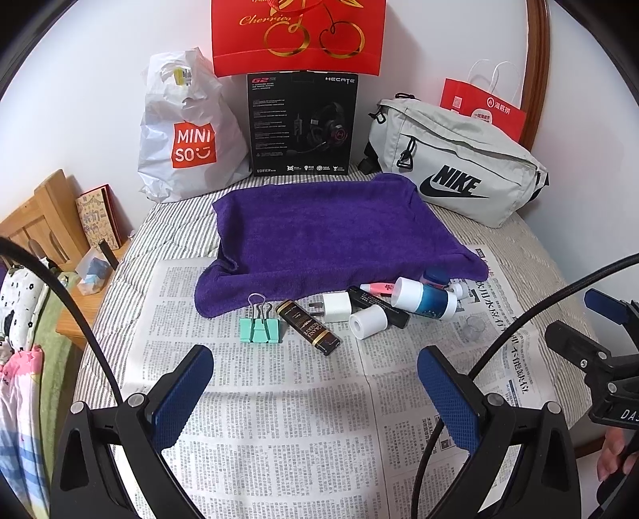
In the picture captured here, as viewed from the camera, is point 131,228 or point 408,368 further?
point 131,228

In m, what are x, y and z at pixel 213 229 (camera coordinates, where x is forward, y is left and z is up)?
(0.378, 0.171, 0.080)

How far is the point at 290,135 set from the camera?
0.432 metres

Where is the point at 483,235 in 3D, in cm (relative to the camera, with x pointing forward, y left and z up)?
(39.9, -33.3, 8.2)

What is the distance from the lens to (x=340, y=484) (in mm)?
155

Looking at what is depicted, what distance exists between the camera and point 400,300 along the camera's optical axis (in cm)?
25.5

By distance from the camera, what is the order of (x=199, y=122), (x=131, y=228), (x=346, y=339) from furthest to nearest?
1. (x=131, y=228)
2. (x=199, y=122)
3. (x=346, y=339)

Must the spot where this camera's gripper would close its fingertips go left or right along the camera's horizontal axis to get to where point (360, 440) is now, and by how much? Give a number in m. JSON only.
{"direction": "right", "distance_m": 0.040}

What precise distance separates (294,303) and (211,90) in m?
0.371

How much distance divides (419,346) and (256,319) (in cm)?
18.0

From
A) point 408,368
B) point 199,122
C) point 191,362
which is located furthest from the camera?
point 199,122

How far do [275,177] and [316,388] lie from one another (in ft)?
1.442

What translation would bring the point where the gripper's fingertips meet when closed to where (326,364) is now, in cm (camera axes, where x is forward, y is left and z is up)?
(10.5, -1.0, -5.3)

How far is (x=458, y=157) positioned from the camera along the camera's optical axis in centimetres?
36.8

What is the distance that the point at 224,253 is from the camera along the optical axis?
0.297 metres

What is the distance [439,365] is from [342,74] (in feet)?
1.587

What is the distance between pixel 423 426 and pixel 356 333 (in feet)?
0.402

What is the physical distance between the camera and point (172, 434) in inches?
2.40

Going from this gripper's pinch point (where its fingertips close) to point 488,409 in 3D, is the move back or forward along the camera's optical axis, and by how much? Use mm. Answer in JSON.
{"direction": "back", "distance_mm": 73}

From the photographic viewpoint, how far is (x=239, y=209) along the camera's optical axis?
0.381m

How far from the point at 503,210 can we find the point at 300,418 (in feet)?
1.685

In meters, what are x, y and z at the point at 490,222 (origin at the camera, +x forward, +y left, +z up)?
(0.411, -0.366, 0.116)

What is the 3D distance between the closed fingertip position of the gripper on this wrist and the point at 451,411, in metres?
0.080

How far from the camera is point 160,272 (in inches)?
12.08

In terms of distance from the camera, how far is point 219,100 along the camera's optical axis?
309mm

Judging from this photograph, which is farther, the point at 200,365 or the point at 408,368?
the point at 408,368

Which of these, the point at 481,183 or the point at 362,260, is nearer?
the point at 362,260
